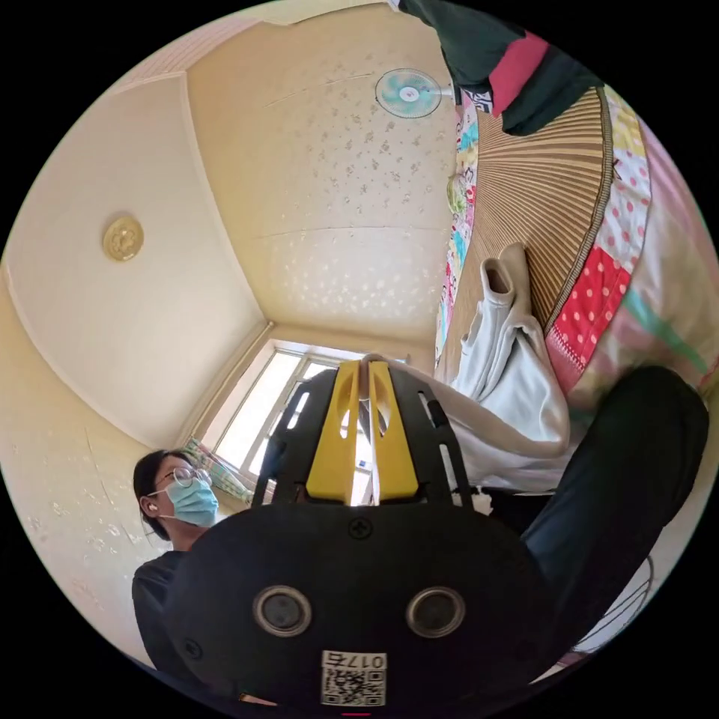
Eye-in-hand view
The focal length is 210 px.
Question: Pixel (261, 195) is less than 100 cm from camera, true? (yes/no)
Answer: No

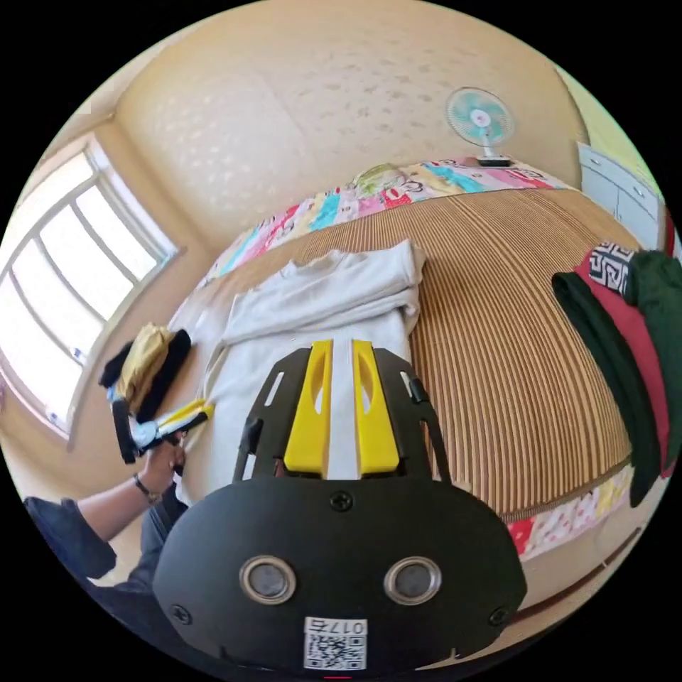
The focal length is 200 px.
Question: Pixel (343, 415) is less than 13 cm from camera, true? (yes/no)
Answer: No

